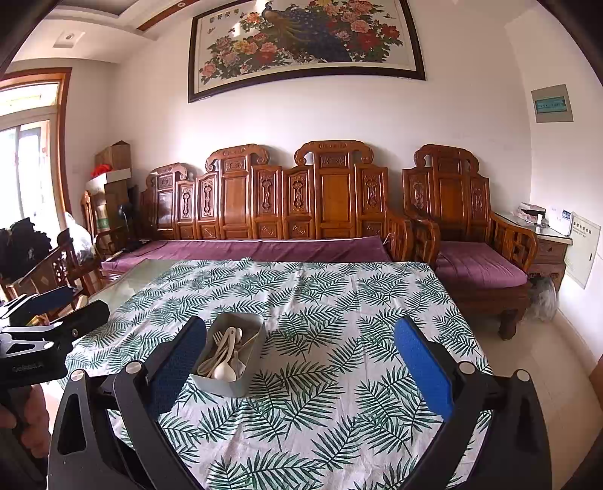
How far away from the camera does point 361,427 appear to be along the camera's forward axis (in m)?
0.294

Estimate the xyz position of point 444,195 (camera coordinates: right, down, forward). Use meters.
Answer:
(0.962, -0.391, 1.294)

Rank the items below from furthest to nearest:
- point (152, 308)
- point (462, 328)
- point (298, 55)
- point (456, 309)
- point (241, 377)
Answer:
point (298, 55) → point (152, 308) → point (456, 309) → point (462, 328) → point (241, 377)

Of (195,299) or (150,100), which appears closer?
(195,299)

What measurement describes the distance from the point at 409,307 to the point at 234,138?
1577mm

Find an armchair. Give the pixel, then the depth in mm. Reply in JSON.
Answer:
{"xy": [467, 241], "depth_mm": 1283}

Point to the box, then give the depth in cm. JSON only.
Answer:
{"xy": [226, 385], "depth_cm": 34.6}

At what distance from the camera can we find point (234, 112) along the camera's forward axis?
1437mm

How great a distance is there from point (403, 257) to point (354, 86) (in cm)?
118.4

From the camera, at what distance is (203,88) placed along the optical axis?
1372mm

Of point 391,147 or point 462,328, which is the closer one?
point 462,328

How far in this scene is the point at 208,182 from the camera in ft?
5.298

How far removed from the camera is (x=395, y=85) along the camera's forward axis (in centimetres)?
116.6

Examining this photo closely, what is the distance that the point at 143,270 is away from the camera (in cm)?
91.6

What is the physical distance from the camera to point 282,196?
152.0cm

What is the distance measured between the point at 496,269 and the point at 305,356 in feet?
3.557

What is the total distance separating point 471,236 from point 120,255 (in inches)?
101.42

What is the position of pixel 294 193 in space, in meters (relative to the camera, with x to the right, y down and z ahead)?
(-0.037, -0.403, 1.501)

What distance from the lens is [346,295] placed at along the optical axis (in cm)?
67.4
